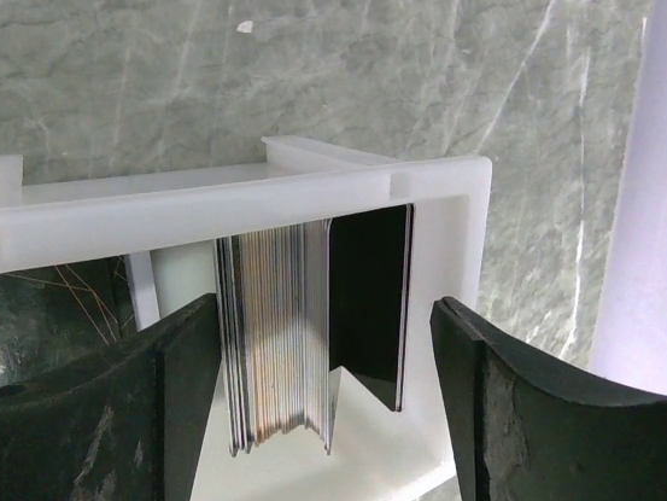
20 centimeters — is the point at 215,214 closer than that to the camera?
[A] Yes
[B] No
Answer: A
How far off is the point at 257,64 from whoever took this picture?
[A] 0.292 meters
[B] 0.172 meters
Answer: B
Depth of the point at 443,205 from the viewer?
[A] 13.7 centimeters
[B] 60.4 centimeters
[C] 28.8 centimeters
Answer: A
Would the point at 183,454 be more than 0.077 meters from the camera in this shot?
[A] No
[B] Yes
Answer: B
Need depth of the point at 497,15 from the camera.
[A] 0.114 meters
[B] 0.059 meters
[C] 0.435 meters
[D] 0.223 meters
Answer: D
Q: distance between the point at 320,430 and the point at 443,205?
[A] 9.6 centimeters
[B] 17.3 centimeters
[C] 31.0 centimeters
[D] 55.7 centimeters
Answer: A
